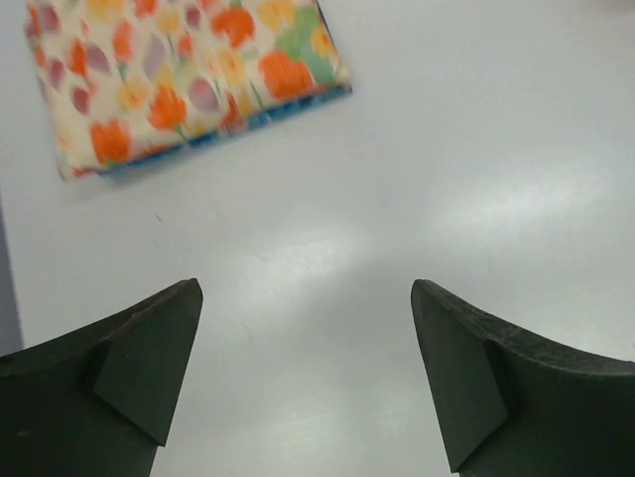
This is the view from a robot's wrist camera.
Q: How far off is the spot at [313, 400] from whoever took this picture? (Unit: cm)
A: roughly 31.9 cm
Q: How far off is the blue skirt located at [287, 106] from whoever took this picture? (Unit: cm)
A: roughly 33.0 cm
Q: How far off is the spot at [321, 239] from whoever took this picture? (Unit: cm)
A: roughly 32.5 cm
Q: How far off is the spot at [324, 133] from whoever took this picture? (Unit: cm)
A: roughly 33.0 cm
